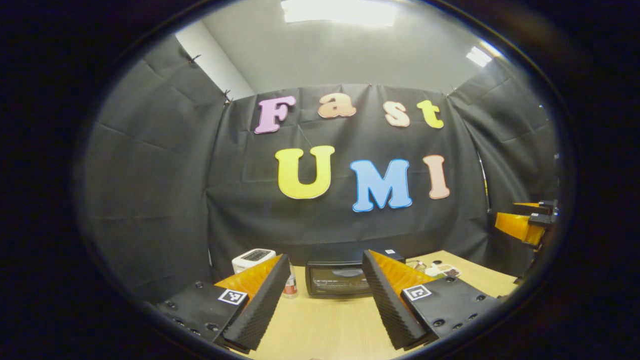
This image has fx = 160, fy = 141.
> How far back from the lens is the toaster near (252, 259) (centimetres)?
Looks like 52.0 centimetres.
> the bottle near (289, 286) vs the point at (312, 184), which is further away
I'd go with the point at (312, 184).
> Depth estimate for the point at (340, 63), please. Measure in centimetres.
The point at (340, 63) sits about 161.8 centimetres away.
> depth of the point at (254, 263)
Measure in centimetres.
Close to 49.7 centimetres.
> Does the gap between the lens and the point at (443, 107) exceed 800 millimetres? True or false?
True
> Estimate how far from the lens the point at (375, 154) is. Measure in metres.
Depth: 0.948 metres.
